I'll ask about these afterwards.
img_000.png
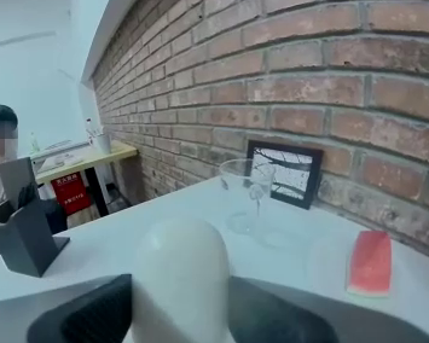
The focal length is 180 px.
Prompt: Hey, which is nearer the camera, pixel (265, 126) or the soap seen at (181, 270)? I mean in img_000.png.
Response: the soap seen at (181, 270)

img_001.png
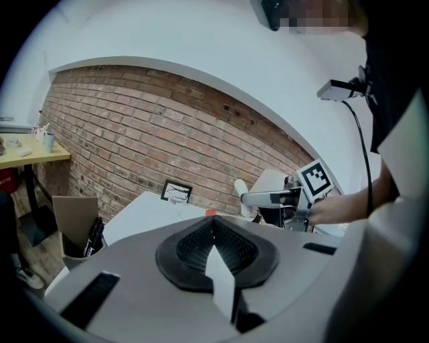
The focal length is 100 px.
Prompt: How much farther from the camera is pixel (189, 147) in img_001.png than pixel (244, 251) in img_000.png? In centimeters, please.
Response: 30.0 centimeters

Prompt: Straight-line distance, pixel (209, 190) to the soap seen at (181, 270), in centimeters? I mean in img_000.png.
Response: approx. 34.3 centimeters

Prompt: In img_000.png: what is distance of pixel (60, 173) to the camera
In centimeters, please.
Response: approx. 74.4 centimeters

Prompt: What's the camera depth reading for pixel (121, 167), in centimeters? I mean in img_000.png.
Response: approx. 151.9 centimeters

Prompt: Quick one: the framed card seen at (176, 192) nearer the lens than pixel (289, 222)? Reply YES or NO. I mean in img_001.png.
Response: NO

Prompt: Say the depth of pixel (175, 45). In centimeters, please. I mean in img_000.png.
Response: approx. 53.3 centimeters

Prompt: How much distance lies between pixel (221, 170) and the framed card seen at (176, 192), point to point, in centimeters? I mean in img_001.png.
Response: approx. 28.5 centimeters

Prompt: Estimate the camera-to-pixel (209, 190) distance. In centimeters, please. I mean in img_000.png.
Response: approx. 42.4 centimeters

